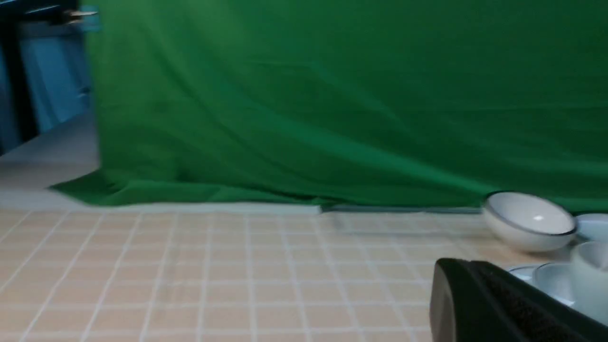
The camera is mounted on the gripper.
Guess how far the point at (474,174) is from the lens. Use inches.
27.2
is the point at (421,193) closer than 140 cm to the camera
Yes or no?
yes
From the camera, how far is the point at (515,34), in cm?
62.4
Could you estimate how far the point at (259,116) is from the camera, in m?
0.630
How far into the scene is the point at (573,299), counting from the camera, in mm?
442
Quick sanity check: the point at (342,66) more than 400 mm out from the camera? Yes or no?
yes
